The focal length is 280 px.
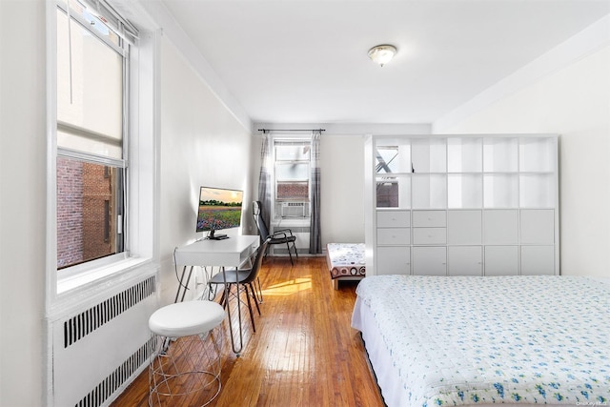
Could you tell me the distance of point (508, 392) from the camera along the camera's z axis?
1129mm

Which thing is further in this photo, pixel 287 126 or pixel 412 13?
pixel 287 126

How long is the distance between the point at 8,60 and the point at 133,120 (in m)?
1.03

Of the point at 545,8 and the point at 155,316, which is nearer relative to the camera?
the point at 155,316

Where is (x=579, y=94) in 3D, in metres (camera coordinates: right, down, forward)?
(2.52, -1.00, 2.62)

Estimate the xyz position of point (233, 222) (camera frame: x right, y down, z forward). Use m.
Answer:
(-0.92, 0.25, 3.70)

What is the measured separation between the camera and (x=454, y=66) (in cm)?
329

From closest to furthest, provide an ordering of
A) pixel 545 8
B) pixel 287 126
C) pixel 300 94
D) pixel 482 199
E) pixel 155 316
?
pixel 155 316 < pixel 545 8 < pixel 482 199 < pixel 300 94 < pixel 287 126

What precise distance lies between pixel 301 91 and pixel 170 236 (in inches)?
106

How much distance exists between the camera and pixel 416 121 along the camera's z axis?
583 cm

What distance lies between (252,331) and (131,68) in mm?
2416

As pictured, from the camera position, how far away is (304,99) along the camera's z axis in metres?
4.41

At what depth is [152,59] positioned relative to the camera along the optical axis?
7.07 ft

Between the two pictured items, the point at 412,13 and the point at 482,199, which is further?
the point at 482,199

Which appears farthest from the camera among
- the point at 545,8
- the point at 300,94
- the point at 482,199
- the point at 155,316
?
the point at 300,94

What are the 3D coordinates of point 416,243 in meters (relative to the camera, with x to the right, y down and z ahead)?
(1.11, 0.40, 2.85)

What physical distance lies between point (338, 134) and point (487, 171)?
3.41m

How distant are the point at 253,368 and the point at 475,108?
4543 millimetres

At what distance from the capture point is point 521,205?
116 inches

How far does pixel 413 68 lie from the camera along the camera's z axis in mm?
3342

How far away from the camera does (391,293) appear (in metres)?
2.15

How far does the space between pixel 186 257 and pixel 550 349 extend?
2439 mm

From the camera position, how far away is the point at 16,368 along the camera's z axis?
1191mm
